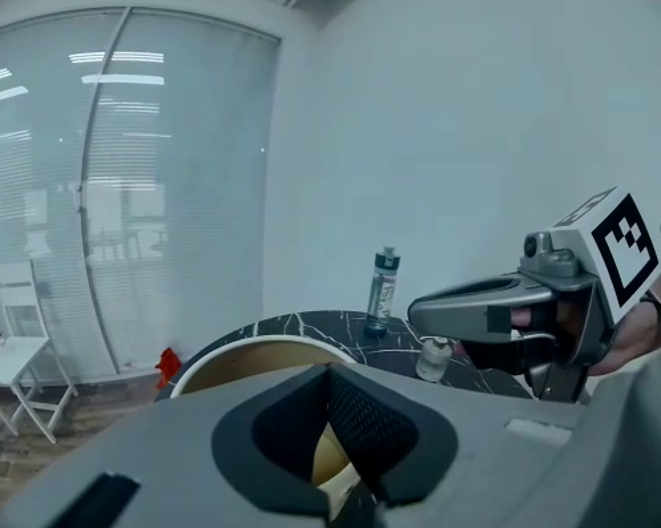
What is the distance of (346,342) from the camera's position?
0.531 metres

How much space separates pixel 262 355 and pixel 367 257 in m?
0.757

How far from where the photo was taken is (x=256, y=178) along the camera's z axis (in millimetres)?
1171

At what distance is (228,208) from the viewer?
1.115 metres

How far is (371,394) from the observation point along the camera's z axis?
0.236 ft

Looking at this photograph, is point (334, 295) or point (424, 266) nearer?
point (424, 266)

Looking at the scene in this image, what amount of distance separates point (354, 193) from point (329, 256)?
14.50 inches

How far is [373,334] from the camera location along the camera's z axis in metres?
0.578

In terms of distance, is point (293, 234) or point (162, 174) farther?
point (293, 234)

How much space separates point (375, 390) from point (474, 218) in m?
0.713

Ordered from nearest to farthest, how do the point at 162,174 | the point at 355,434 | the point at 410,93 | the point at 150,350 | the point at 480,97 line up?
the point at 355,434 < the point at 480,97 < the point at 410,93 < the point at 162,174 < the point at 150,350

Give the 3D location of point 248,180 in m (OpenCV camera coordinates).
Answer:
(-0.514, -0.524, 1.143)

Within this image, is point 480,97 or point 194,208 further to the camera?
point 194,208

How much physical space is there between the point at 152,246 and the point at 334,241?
1.027m

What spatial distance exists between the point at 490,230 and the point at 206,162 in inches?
54.43

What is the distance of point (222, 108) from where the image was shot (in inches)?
36.48

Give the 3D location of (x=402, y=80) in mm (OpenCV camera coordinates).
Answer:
(323, -818, 678)

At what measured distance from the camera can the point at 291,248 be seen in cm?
137.4

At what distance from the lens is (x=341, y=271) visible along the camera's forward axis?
106.1cm

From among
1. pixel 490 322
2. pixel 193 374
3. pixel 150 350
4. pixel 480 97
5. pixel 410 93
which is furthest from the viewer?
pixel 150 350

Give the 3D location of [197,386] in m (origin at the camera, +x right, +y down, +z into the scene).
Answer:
(-0.130, 0.121, 0.158)

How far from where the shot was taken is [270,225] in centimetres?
145.9

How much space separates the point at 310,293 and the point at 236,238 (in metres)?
0.587
